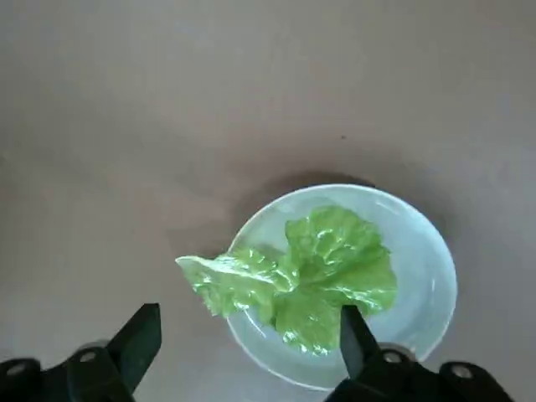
Fingertips to the lettuce seen at (310, 271), what's the distance? Tell me briefly. Around 112 mm to the lettuce seen at (310, 271).
